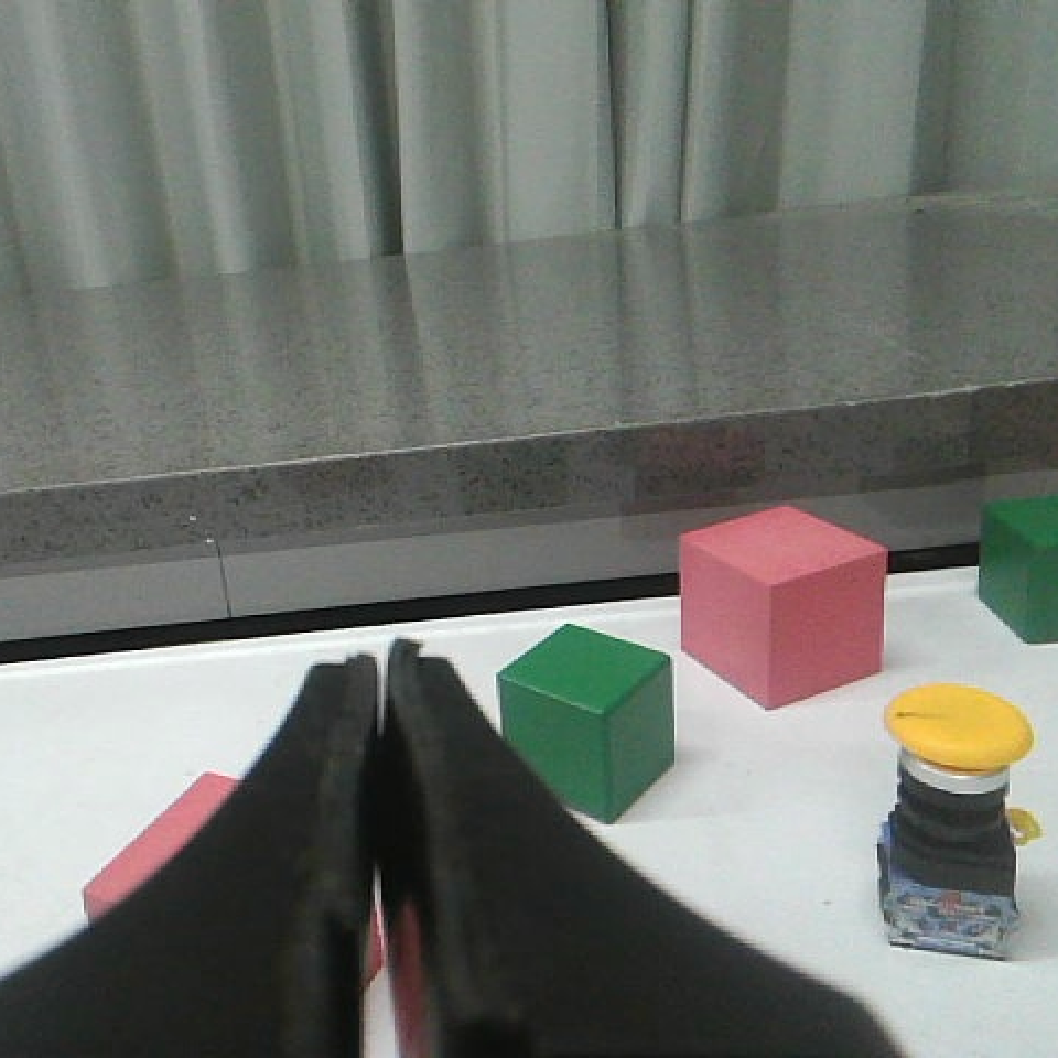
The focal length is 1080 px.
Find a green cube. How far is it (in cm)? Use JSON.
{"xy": [587, 715], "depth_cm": 39.2}
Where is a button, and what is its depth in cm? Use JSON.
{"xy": [953, 823], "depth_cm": 32.0}
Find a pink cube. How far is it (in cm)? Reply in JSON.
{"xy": [781, 602], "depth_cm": 43.9}
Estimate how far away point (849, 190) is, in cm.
109.0
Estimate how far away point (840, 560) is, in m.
0.445
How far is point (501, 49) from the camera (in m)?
1.041
